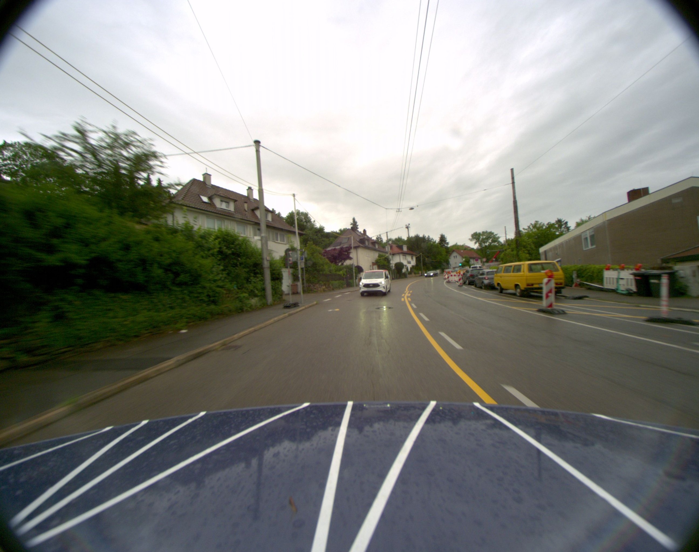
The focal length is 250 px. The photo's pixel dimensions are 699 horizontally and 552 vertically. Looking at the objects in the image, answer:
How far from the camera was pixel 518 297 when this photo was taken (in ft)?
43.6

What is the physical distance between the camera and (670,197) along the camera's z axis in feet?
71.5

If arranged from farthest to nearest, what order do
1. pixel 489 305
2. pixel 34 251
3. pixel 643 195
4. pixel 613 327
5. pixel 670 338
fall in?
pixel 643 195, pixel 489 305, pixel 613 327, pixel 670 338, pixel 34 251

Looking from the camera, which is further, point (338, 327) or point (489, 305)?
point (489, 305)

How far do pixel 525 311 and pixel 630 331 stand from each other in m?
3.80

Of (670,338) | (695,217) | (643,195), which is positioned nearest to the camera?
(670,338)

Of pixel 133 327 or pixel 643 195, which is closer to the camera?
pixel 133 327

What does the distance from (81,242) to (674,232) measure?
126 ft

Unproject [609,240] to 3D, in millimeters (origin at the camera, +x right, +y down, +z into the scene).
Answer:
(24888, -3688, 23608)

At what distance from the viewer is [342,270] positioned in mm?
34260

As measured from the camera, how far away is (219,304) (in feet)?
32.6

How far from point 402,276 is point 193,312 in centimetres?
4996

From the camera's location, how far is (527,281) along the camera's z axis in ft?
41.2

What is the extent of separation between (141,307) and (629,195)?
41138mm

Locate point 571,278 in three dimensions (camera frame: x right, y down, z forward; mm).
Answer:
(13416, -49, 14954)

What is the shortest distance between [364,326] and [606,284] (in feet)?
43.3

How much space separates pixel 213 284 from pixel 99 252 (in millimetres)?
5253

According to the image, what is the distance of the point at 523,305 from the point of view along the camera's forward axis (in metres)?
12.1

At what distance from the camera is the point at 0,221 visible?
3959mm

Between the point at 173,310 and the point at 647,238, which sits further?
the point at 647,238

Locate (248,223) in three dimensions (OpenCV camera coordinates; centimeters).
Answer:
(-1081, -585, 2594)

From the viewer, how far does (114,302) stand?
6.34m

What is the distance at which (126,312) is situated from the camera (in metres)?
6.48
